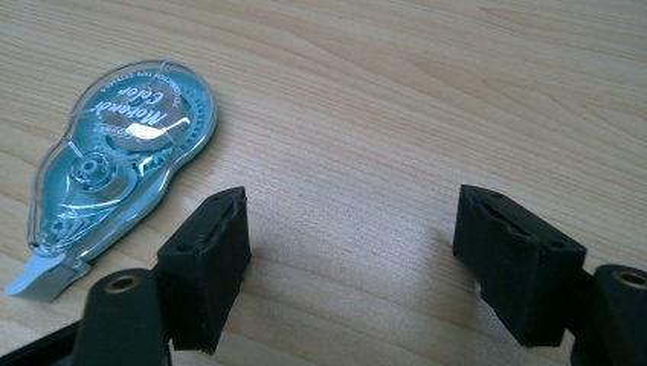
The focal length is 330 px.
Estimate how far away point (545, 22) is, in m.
0.173
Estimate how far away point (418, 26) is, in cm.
17.0
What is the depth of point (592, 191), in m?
0.123
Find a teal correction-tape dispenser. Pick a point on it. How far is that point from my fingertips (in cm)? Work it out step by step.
Where the fingertips would meet: pixel (349, 202), depth ≈ 11.2 cm
Teal correction-tape dispenser: pixel (142, 118), depth ≈ 12.0 cm
Forward = object depth − fingertip depth = 12.0 − 11.2 = 0.8 cm
Right of the fingertips ≈ -7.4 cm
Down from the fingertips ≈ -3.0 cm
Straight-line distance = √(forward² + right² + down²) = √(0.8² + (-7.4)² + (-3.0)²) = 8.0 cm
